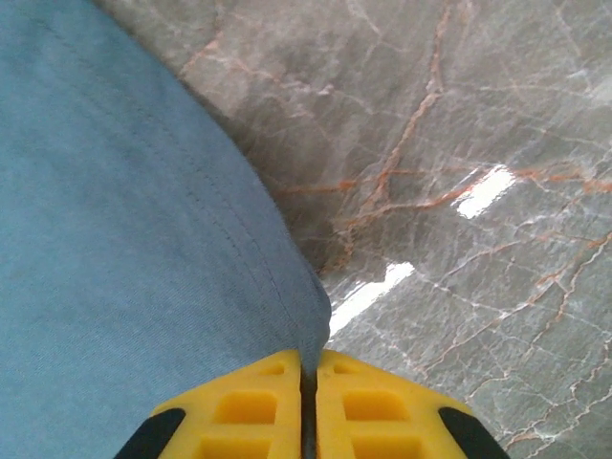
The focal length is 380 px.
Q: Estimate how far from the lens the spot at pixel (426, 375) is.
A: 12.5 cm.
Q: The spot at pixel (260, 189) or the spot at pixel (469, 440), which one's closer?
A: The spot at pixel (469, 440).
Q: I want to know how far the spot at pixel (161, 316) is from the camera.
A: 12.1 cm.
